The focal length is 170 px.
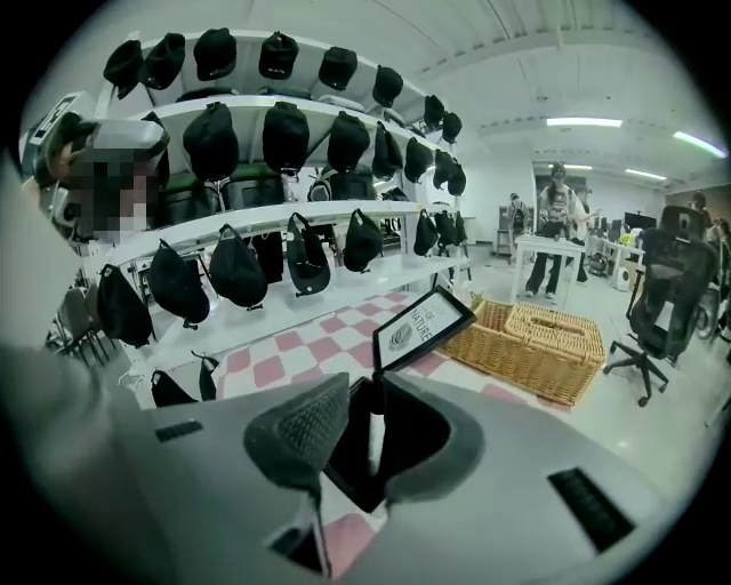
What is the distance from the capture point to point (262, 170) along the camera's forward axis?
562mm

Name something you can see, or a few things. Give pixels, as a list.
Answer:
- black pen holder (348,464)

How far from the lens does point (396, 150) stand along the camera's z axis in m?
0.634

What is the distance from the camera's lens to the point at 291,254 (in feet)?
1.703

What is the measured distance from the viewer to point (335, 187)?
2.392 ft

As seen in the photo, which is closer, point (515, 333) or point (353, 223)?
point (515, 333)

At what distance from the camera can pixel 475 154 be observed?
116.69 inches

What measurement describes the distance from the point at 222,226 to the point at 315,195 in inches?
20.73

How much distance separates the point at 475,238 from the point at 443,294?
450.6 cm

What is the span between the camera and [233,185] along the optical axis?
0.518 metres

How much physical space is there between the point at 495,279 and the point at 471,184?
8.549ft

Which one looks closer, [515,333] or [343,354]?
[515,333]

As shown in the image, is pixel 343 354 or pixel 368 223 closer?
pixel 343 354

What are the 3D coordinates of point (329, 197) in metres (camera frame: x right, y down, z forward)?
(-0.165, -0.440, 0.754)

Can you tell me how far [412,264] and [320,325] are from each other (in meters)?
0.893

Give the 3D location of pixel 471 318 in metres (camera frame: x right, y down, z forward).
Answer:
(0.168, 0.046, 0.243)

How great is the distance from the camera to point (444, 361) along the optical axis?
30.8cm

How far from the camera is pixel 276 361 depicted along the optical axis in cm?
36.0
